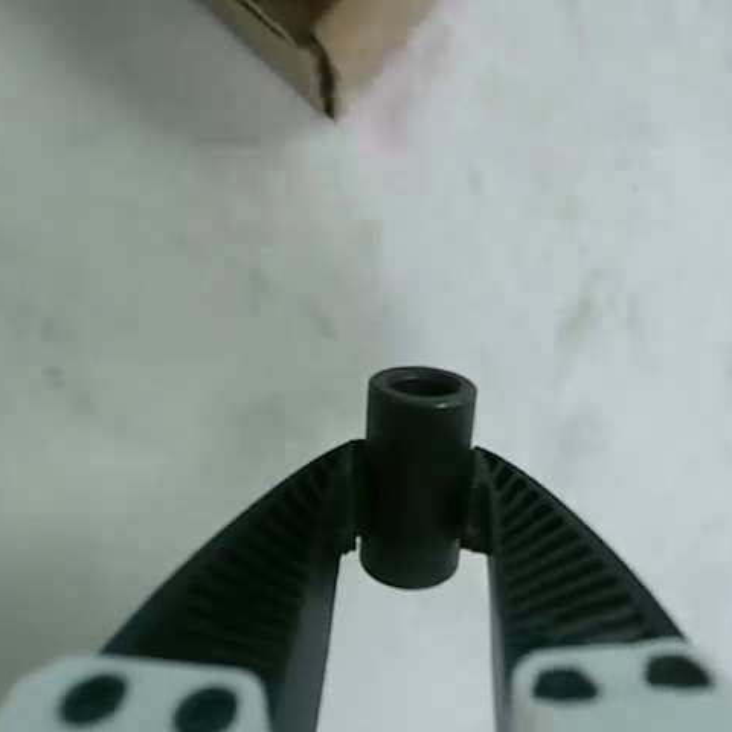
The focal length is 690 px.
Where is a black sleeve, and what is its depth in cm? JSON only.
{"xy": [418, 459], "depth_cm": 12.4}
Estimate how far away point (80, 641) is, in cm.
18.0
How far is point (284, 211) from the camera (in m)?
0.174
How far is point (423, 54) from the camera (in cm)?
17.6
